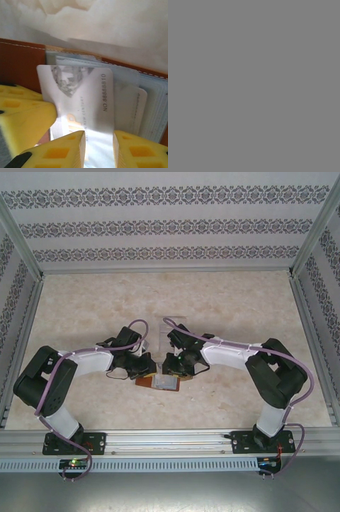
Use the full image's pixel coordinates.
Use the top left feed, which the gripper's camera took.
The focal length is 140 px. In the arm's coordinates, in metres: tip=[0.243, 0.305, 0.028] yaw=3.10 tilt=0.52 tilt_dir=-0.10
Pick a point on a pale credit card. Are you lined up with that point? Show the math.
Pale credit card: at (88, 93)
Where the gripper would land: (103, 132)
Offset right in the picture ≈ -0.009 m
Offset up in the picture ≈ 0.028 m
Picture right, in the arm's axes = (cos(yaw), sin(yaw)) = (cos(3.10), sin(3.10)) = (-0.999, 0.042)
Picture up, in the arm's axes = (-sin(yaw), cos(yaw)) = (-0.042, -0.999)
Move = offset right · picture right + offset up · picture up = -0.009 · (-0.999, 0.042) + 0.028 · (-0.042, -0.999) = (0.008, -0.028) m
Target = tip + move = (0.243, 0.305) + (0.008, -0.028) = (0.251, 0.277) m
Length of the move = √(0.008² + (-0.028)²) = 0.029 m
Lined up (within 0.02 m)? 0.029 ≥ 0.02, so no
